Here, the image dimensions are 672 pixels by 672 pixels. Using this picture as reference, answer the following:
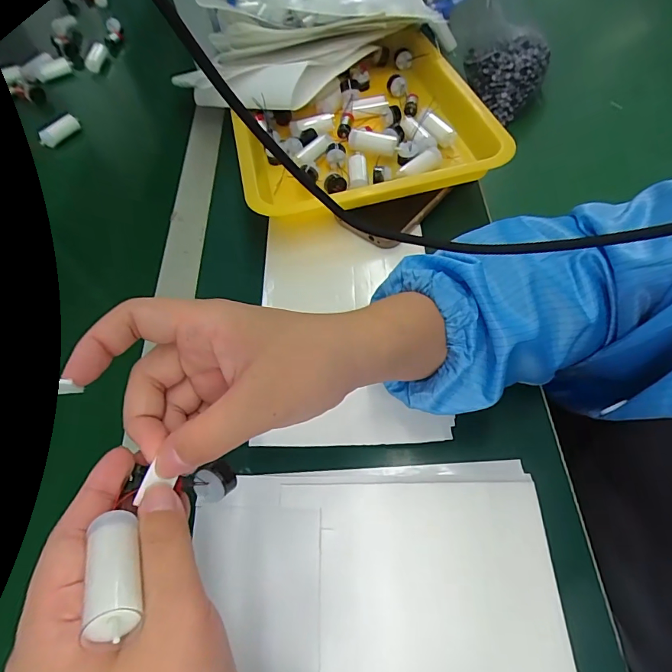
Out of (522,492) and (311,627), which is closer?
(311,627)

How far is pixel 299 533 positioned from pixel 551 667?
0.168 meters

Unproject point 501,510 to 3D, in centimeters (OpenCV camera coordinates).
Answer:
(11.3, 12.0, 29.7)

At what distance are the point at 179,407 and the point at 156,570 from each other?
0.091 m

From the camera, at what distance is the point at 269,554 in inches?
11.46

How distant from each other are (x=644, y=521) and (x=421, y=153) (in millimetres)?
365

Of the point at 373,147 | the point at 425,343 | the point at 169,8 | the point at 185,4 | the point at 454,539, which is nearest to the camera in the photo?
the point at 169,8

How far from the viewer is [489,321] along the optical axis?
260 mm

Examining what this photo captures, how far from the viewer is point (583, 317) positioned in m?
0.288

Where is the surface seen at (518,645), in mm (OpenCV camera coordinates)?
(110, 186, 261)

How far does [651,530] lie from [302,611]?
0.218 metres

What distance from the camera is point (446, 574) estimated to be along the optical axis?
28.5 cm

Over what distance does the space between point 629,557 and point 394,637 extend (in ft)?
0.513

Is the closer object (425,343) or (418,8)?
(425,343)

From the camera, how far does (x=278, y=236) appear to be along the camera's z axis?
1.319 feet

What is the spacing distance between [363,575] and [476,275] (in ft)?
0.685

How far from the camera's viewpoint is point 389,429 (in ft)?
1.062

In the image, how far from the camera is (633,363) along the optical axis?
307 mm

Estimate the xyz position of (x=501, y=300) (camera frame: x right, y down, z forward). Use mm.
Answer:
(107, -23, 280)

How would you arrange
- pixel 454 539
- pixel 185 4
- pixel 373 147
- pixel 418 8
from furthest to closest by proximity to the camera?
pixel 418 8
pixel 185 4
pixel 373 147
pixel 454 539

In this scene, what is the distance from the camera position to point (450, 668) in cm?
25.9

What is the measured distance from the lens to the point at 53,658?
0.155 m

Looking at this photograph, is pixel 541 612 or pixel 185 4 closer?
pixel 541 612
